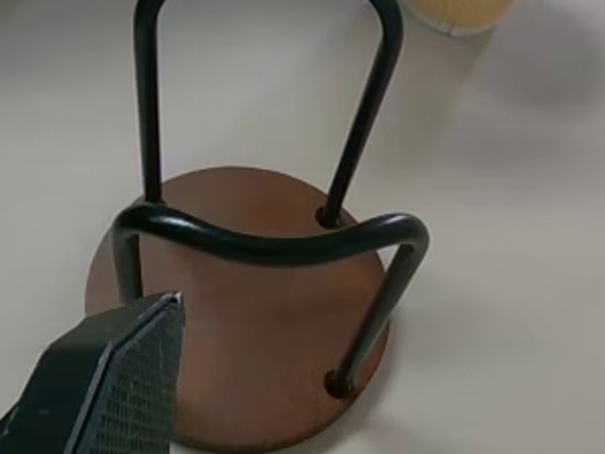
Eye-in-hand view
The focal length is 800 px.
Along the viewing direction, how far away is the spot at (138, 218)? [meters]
The spot at (138, 218) has a depth from the camera of 0.162 meters.
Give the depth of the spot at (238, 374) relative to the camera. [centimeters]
The spot at (238, 374) is at a depth of 26.3 centimeters.
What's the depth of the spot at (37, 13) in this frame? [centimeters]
The spot at (37, 13) sits 32.7 centimeters from the camera.
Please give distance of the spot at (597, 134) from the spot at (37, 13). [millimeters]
The actual distance between the spot at (597, 134) and the spot at (37, 13) is close to 247 millimeters.
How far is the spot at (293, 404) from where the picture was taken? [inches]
The spot at (293, 404) lies at roughly 10.3 inches from the camera.
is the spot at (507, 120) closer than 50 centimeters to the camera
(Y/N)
Y
